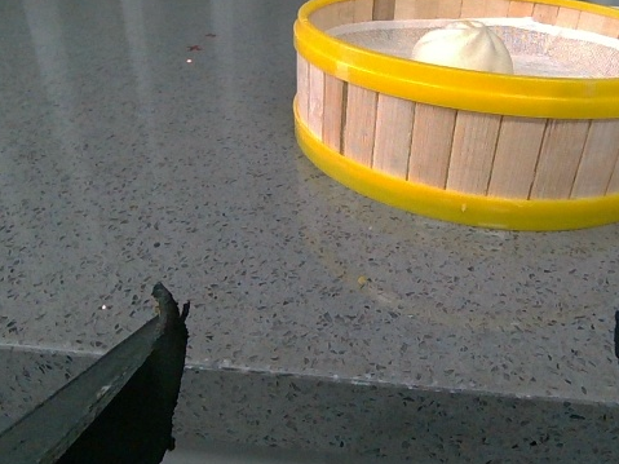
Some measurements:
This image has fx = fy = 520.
If a printed copy of the photo were rotated by 180 degrees twice, where would the cream-white bun @ (463, 44) be, left or right?
right
Someone directly in front of the camera, looking back at it, wants to face the yellow-rimmed wooden steamer basket @ (493, 146). Should they turn right or left?
left
